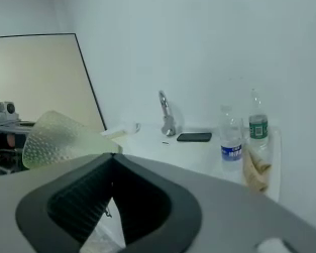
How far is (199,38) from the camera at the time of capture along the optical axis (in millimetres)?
625

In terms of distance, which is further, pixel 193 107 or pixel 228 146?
pixel 193 107

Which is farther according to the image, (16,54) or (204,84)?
(16,54)

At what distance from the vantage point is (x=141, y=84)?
37.04 inches

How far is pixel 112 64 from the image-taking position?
1.033 meters

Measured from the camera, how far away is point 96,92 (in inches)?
50.92

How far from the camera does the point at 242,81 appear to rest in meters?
0.607

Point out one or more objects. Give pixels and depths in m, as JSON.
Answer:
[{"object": "dish", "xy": [57, 138], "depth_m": 0.138}]

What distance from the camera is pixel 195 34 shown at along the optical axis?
0.625m

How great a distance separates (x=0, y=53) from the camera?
720 mm

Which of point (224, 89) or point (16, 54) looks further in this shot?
point (16, 54)

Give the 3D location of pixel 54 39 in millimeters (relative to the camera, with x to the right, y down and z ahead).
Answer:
(-965, -779, 1043)

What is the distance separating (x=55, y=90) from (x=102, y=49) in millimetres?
557

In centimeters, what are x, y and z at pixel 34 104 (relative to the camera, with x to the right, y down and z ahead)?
(-97.3, -12.2, 96.7)

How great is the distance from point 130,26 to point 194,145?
0.777 m

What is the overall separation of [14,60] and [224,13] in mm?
1504

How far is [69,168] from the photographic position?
87 mm

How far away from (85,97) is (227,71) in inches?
45.98
